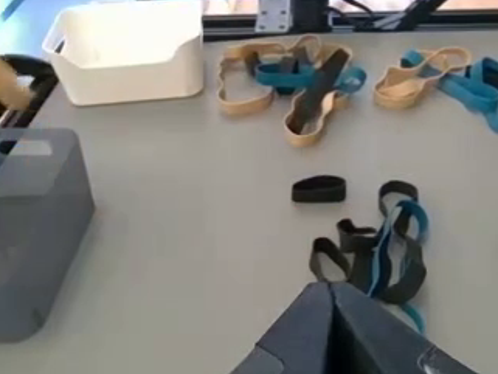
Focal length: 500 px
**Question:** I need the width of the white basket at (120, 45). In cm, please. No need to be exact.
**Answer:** Best guess: 19cm.

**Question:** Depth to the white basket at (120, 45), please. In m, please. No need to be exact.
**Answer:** Estimated at 0.74m.

